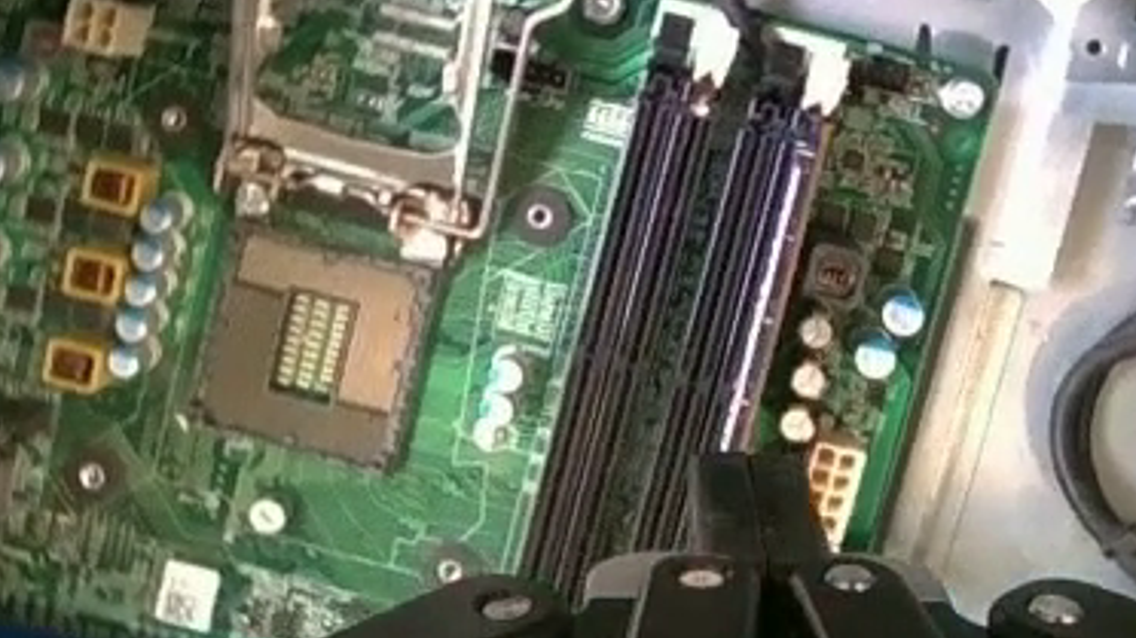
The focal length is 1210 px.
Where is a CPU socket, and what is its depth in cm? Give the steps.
Location: (319, 331)
Endpoints: (211, 322), (415, 374)
Span in pixels = √((415 − 211)² + (374 − 322)²) = 211 px
Physical span ≈ 4.2 cm
Depth = focal length × physical span / span in pixels = 1210 × 4.2 / 211 = 24.1 cm
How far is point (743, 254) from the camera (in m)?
0.232
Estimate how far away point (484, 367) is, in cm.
24.0
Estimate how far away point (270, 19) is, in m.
0.221
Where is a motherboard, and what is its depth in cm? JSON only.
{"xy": [313, 248], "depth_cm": 23.6}
